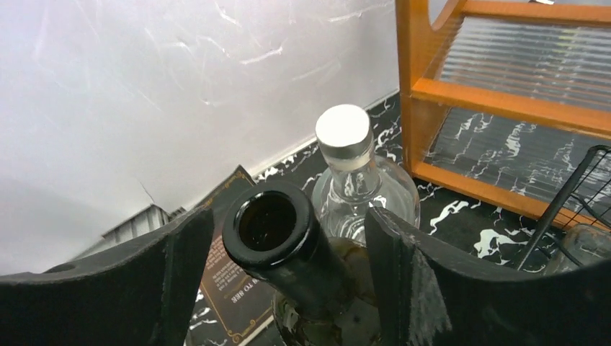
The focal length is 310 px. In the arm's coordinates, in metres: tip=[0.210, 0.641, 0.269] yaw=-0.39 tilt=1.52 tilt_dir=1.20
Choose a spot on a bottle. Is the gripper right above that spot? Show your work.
Bottle: at (313, 266)
Going straight down, the gripper lands at: (361, 320)
Gap right in the image ≈ 0.016 m (as if seen from straight overhead; perspective puts the point's pixel left of the landing spot)
Gap up in the image ≈ -0.033 m (as if seen from straight overhead; perspective puts the point's pixel above the landing spot)
Image right, in the arm's axes = (cos(yaw), sin(yaw)) = (cos(-0.39), sin(-0.39)) = (0.925, -0.380)
Image up, in the arm's axes = (-sin(yaw), cos(yaw)) = (0.380, 0.925)
Move = gap right * image right + gap up * image up = 0.016 * (0.925, -0.380) + (-0.033) * (0.380, 0.925) = (0.002, -0.037) m
Target = tip + move = (0.210, 0.641) + (0.002, -0.037) = (0.212, 0.604) m
Length of the move = sqrt(0.002^2 + (-0.037)^2) = 0.037 m
Lined up (within 0.02 m)? 0.037 >= 0.02, so no
